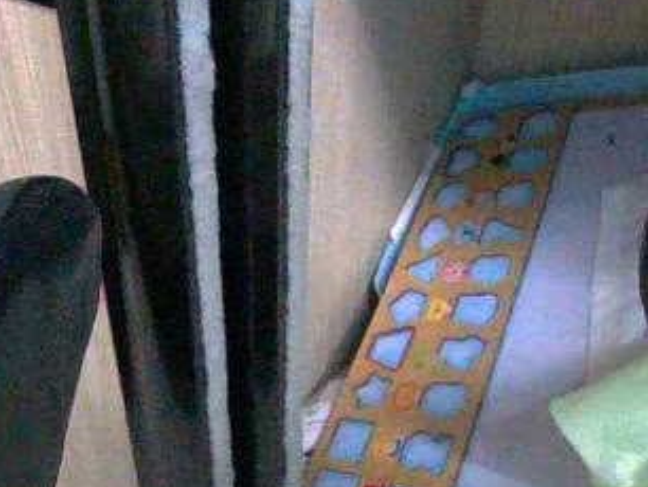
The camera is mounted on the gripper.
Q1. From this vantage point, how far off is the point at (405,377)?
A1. Roughly 59.7cm from the viewpoint.

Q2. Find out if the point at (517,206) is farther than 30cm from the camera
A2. yes

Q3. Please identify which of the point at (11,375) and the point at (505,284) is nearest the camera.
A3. The point at (11,375) sits closer.

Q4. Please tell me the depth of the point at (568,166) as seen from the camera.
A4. 65.6cm from the camera.

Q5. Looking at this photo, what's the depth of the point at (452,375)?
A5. Around 58.2cm.

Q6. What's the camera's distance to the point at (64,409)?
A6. Estimated at 9.2cm.

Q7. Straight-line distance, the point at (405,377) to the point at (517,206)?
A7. Looks like 16.0cm.

